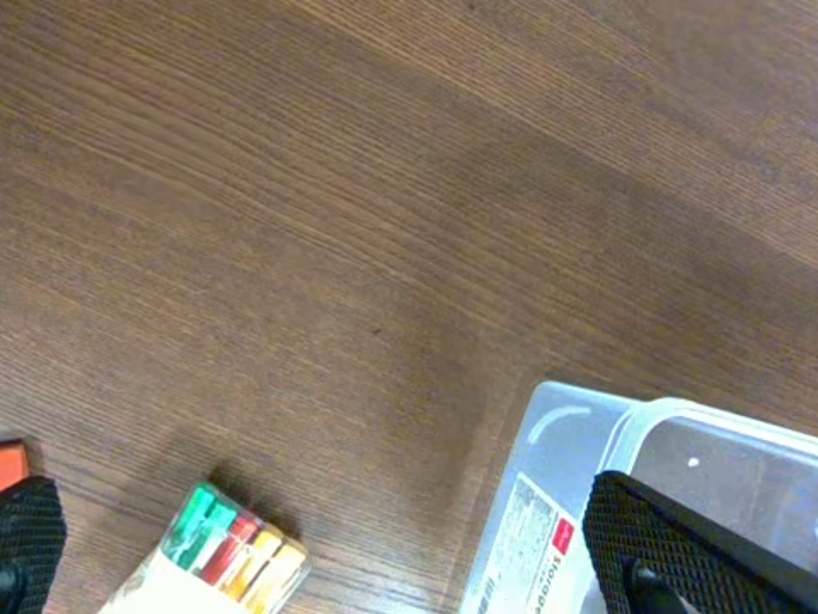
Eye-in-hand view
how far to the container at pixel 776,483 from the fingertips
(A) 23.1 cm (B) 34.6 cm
(B) 34.6 cm
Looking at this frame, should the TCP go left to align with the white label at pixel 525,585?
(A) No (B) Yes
(A) No
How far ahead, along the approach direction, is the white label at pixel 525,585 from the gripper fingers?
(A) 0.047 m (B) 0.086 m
(B) 0.086 m
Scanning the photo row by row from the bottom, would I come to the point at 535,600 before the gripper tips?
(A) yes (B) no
(A) yes
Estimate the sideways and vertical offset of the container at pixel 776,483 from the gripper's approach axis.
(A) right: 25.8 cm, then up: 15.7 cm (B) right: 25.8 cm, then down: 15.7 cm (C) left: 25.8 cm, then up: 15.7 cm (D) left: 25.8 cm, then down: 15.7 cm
(B) right: 25.8 cm, then down: 15.7 cm
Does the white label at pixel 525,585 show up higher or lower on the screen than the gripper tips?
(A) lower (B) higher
(A) lower
